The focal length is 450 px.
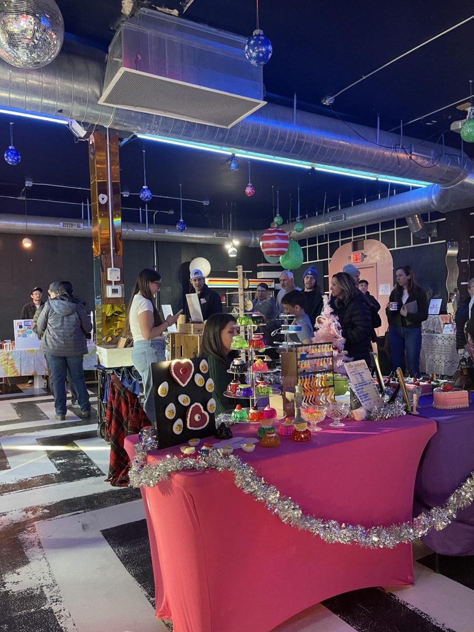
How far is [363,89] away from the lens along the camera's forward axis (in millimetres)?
5055

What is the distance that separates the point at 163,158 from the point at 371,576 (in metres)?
6.56

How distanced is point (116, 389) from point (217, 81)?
2.60 metres

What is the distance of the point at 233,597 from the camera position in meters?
1.49

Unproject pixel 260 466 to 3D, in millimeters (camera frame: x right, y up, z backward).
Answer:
(79, -505, -1506)

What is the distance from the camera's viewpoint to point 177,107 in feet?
12.7

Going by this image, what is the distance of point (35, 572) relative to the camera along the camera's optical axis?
2158mm

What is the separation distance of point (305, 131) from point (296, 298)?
7.94 feet

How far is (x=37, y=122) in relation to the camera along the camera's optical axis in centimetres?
566

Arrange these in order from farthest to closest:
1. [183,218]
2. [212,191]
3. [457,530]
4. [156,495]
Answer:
[183,218] → [212,191] → [457,530] → [156,495]

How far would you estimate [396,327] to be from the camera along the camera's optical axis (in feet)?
18.1

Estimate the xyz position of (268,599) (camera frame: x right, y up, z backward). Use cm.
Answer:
(11, -101, -159)

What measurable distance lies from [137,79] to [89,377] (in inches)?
218

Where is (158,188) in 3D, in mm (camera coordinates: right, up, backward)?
(-1557, 2542, -8930)

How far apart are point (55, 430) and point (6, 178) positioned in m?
5.32

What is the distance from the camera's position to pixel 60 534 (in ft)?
8.34

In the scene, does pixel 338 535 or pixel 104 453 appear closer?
pixel 338 535

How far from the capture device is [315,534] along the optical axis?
1633 millimetres

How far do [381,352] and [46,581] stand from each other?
19.0ft

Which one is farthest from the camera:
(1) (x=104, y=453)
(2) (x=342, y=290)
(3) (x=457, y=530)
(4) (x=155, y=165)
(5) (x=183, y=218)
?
(5) (x=183, y=218)

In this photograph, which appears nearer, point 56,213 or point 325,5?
point 325,5

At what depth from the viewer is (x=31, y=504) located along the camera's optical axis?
117 inches

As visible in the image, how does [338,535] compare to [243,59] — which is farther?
[243,59]
